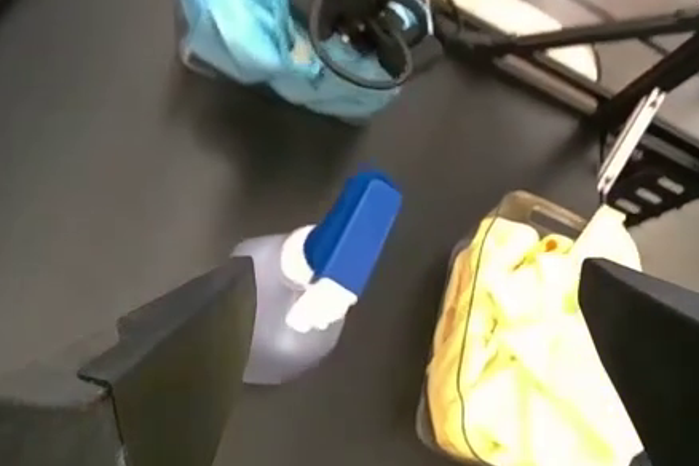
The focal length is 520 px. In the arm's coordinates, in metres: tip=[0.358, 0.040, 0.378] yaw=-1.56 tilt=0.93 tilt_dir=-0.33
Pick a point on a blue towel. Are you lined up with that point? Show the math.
Blue towel: at (244, 35)
Where the gripper would land if lowered straight down: (198, 435)
Error right in the image ≈ -0.026 m, after correcting for the viewing angle (in raw pixels, the point is right of the landing spot)
Error up in the image ≈ 0.314 m
Image right, in the arm's axes = (cos(yaw), sin(yaw)) = (cos(-1.56), sin(-1.56)) = (0.011, -1.000)
Image up, in the arm's axes = (-sin(yaw), cos(yaw)) = (1.000, 0.011)
Move = error right × image right + error up × image up = -0.026 × (0.011, -1.000) + 0.314 × (1.000, 0.011) = (0.314, 0.029) m
New position = tip + move = (0.358, 0.040) + (0.314, 0.029) = (0.672, 0.069) m
Length of the move = √(0.314² + 0.029²) = 0.315 m
Lined up (within 0.02 m)? 0.315 ≥ 0.02, so no
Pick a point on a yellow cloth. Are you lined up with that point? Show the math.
Yellow cloth: at (535, 420)
Where the gripper would land if lowered straight down: (198, 435)
Error right in the image ≈ 0.259 m
Error up in the image ≈ 0.011 m
Image right, in the arm's axes = (cos(yaw), sin(yaw)) = (cos(-1.56), sin(-1.56)) = (0.011, -1.000)
Image up, in the arm's axes = (-sin(yaw), cos(yaw)) = (1.000, 0.011)
Move = error right × image right + error up × image up = 0.259 × (0.011, -1.000) + 0.011 × (1.000, 0.011) = (0.014, -0.259) m
New position = tip + move = (0.358, 0.040) + (0.014, -0.259) = (0.372, -0.219) m
Length of the move = √(0.014² + (-0.259)²) = 0.259 m
Lined up (within 0.02 m)? 0.259 ≥ 0.02, so no
